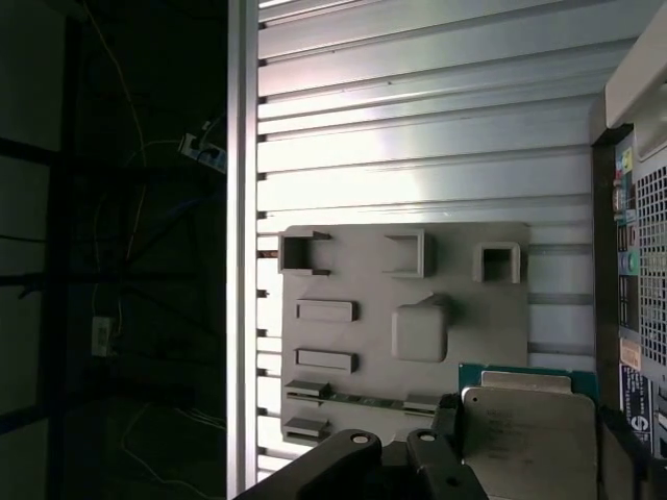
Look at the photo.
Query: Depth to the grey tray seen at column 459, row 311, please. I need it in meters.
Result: Maybe 0.322 meters.
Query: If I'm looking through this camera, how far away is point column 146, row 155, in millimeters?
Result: 1446 millimeters.
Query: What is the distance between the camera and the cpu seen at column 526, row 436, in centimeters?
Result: Maybe 14.3 centimeters.
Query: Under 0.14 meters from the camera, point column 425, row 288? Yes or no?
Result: No
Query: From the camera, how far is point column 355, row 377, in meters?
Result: About 0.344 meters.
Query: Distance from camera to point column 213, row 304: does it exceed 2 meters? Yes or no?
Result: No
